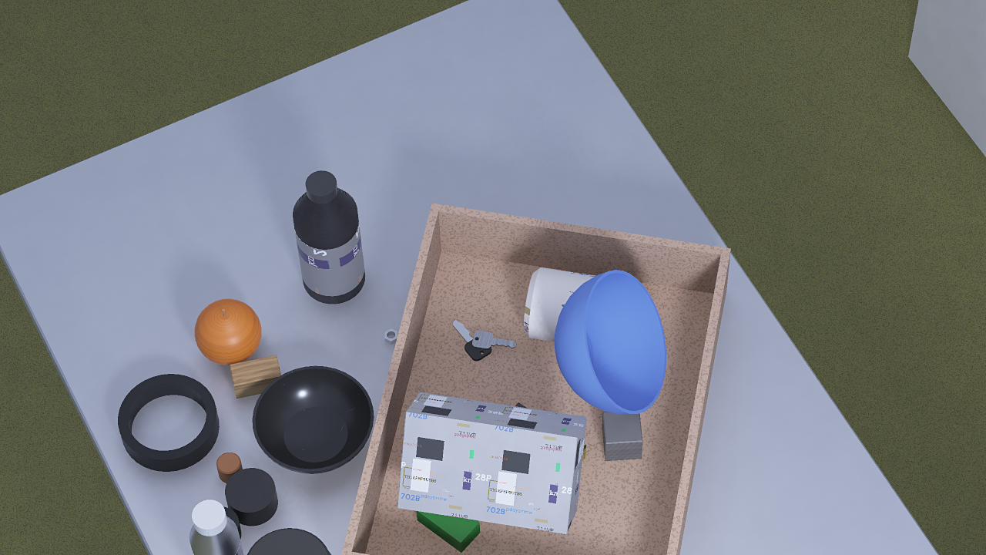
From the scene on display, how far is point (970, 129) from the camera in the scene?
3757 mm

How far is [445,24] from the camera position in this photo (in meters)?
2.740

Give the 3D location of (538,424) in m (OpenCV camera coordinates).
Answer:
(0.041, 0.135, 2.325)

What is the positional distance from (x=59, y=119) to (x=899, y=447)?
1.346 meters

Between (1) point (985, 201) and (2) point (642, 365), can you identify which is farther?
(1) point (985, 201)

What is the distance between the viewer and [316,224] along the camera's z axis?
8.020 ft

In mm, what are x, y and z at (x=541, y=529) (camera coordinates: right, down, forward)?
(44, 232, 2329)

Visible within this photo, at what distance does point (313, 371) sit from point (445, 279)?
180mm

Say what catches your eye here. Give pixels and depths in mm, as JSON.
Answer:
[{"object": "nut", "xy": [390, 333], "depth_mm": 2524}, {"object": "key", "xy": [468, 345], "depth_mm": 2510}]

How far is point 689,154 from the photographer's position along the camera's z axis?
3766 mm

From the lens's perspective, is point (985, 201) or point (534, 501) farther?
point (985, 201)

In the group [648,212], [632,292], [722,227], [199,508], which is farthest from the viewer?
[722,227]

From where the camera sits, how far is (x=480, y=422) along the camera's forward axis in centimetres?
231.4

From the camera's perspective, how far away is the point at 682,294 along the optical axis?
2542 mm

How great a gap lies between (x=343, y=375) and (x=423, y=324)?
11.2 cm

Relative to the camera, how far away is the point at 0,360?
11.802ft

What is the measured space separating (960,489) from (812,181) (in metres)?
0.542

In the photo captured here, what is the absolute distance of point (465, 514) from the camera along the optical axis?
7.673ft
